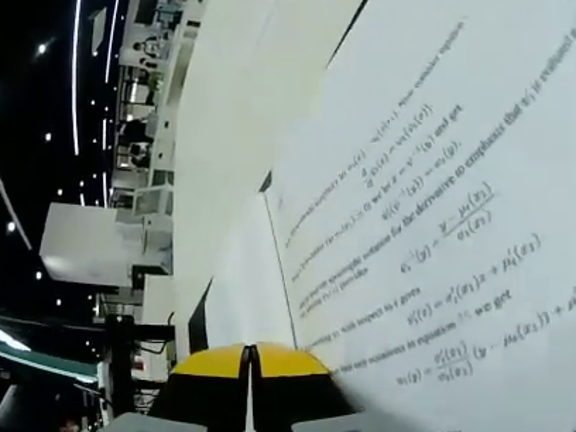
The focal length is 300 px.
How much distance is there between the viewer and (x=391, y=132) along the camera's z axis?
7.9 cm

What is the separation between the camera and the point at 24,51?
2186mm

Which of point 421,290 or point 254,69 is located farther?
point 254,69

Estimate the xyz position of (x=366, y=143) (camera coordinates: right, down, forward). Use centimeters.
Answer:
(2.5, -2.2, 8.8)

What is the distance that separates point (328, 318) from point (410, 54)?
0.09 meters

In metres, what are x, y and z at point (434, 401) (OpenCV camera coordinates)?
(0.036, 0.042, 0.054)

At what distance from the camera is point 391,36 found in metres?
0.08

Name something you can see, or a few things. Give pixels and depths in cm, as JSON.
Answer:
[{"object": "printed page", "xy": [459, 196], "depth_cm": 5.9}]

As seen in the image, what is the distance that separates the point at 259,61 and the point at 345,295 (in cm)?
19.2

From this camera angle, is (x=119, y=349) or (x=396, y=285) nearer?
(x=396, y=285)

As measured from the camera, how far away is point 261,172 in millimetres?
186

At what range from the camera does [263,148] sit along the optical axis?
0.19m

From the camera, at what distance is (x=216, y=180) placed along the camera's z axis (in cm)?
29.3

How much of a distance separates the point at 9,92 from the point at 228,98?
400.3 cm

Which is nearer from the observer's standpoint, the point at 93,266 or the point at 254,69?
the point at 254,69

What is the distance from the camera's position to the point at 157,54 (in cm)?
470.6

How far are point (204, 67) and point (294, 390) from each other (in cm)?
53.3

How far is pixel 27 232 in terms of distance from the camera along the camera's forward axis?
3.13m
